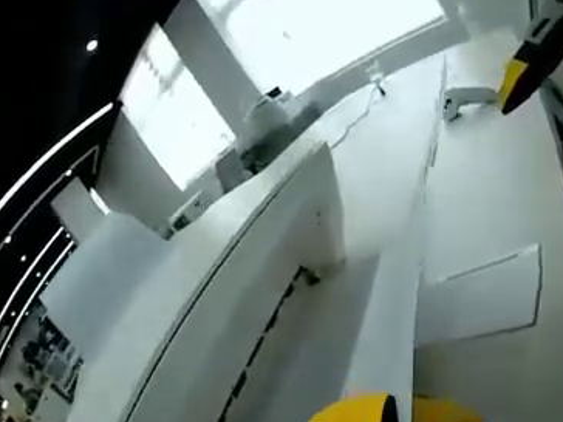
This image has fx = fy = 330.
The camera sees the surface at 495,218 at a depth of 0.27 m.
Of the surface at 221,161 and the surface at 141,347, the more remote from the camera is the surface at 221,161.
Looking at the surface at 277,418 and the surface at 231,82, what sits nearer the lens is the surface at 277,418.
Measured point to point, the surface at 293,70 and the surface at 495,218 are 2.68 m apart.
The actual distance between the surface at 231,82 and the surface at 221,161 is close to 0.91 m.
